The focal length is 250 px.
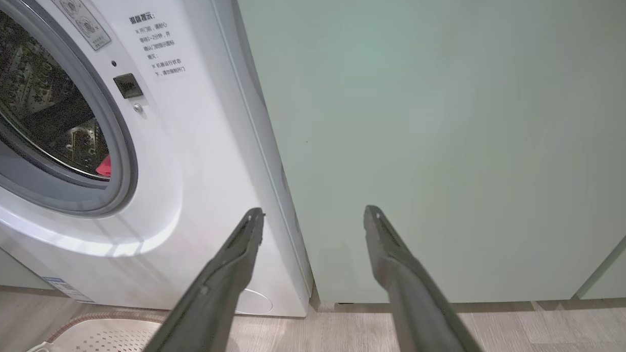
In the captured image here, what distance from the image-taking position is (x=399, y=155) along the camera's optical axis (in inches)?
9.84

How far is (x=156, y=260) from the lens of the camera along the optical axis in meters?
0.410

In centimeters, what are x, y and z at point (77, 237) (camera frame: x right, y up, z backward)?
(-42.5, -11.2, -43.0)

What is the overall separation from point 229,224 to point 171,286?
0.831ft

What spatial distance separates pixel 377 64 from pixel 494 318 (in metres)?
0.534

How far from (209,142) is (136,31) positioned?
0.358 feet

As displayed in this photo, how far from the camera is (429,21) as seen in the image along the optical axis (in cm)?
18.0

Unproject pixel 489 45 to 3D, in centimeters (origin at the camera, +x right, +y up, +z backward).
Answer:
(13.6, 10.0, -18.6)

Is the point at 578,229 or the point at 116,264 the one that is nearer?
the point at 578,229

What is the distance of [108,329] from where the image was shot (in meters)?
0.438

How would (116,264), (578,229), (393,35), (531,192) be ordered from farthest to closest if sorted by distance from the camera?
(116,264) → (578,229) → (531,192) → (393,35)

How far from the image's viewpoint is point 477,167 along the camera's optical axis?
251 mm

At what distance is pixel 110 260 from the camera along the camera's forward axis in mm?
431

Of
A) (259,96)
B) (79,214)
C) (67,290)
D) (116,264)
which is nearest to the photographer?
(259,96)

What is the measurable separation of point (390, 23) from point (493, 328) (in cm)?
55.2

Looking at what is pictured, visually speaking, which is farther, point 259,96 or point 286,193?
point 286,193

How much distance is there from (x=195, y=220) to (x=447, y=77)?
0.330m

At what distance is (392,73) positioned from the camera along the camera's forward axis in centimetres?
20.4

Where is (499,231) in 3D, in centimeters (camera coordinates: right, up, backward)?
(23.2, -7.0, -30.5)

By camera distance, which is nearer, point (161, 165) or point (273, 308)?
point (161, 165)

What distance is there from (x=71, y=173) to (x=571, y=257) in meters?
0.813

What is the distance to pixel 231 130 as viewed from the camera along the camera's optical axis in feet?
0.807

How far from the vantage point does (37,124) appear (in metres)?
0.446
